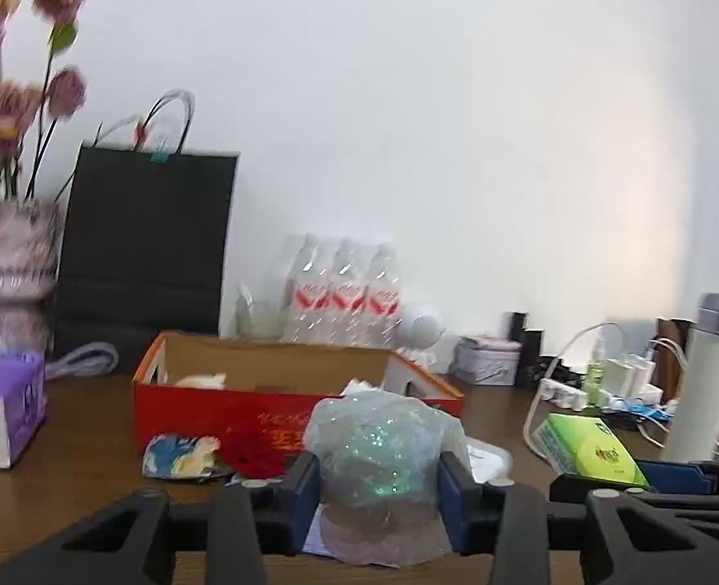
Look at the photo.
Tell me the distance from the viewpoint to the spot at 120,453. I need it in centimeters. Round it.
40 cm

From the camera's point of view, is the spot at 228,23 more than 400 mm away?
yes

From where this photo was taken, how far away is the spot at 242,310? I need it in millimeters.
770 mm

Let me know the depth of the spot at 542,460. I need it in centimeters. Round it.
52 cm

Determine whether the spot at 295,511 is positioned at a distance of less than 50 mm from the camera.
no

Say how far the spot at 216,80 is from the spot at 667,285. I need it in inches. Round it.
45 in

